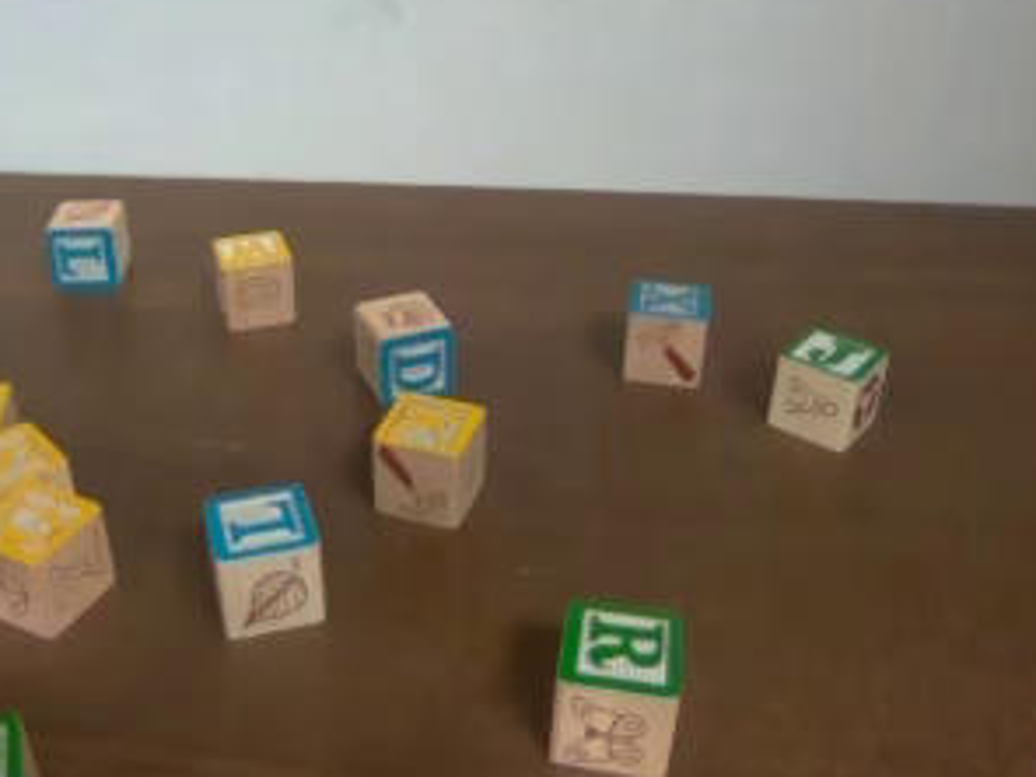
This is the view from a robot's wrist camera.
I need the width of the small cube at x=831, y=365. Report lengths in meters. 0.035 meters
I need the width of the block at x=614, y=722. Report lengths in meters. 0.030 meters
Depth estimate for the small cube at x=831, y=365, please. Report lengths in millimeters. 413 millimeters
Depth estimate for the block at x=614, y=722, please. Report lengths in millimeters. 284 millimeters
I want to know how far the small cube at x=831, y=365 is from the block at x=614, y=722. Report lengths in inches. 7.3 inches
